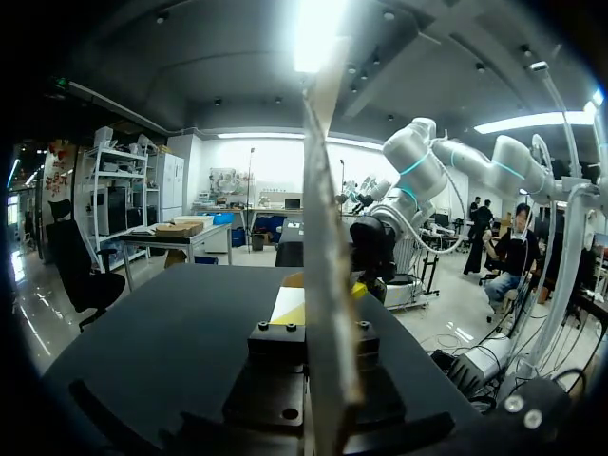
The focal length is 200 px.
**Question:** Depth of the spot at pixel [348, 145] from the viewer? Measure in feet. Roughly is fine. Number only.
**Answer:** 16

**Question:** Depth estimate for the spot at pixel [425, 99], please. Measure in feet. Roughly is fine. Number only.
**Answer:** 9

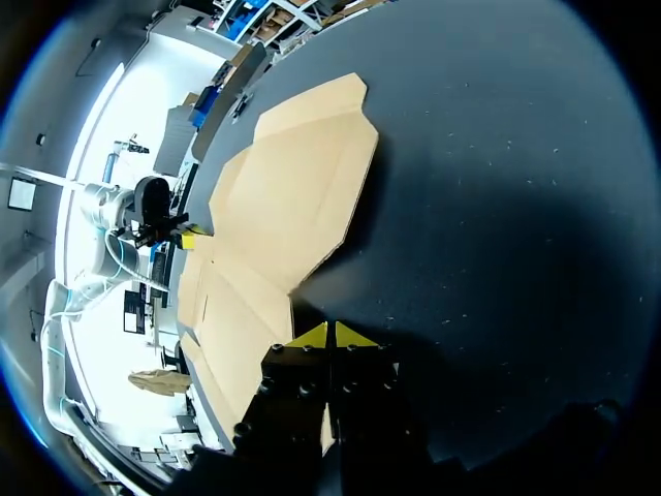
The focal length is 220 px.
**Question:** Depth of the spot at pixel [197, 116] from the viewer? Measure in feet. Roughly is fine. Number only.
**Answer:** 5

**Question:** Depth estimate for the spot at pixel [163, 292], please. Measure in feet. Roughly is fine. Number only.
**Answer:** 4

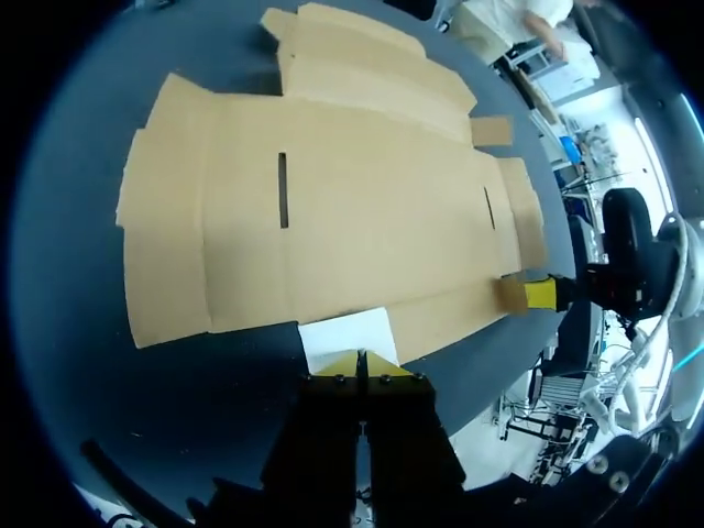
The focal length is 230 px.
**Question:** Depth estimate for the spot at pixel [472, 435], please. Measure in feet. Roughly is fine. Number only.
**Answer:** 4

